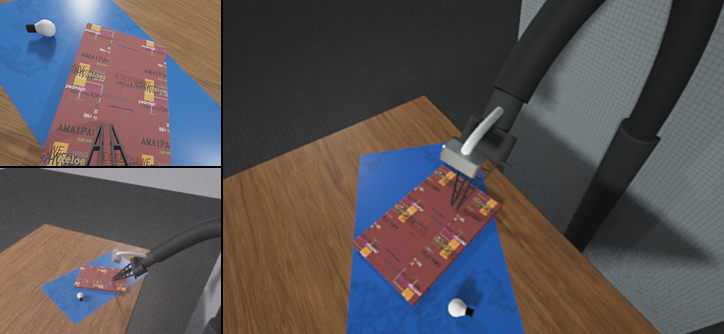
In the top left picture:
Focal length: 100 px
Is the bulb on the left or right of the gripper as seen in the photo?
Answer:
left
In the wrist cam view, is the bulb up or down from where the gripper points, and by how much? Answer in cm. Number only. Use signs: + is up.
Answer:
10.8
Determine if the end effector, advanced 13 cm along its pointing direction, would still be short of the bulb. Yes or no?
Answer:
no
